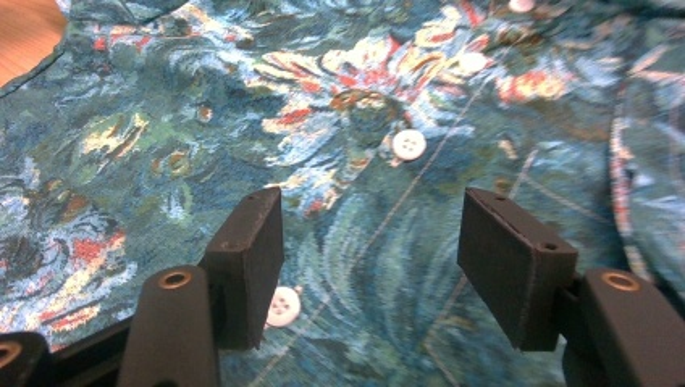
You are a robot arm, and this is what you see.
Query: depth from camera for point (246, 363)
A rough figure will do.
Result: 103 millimetres.
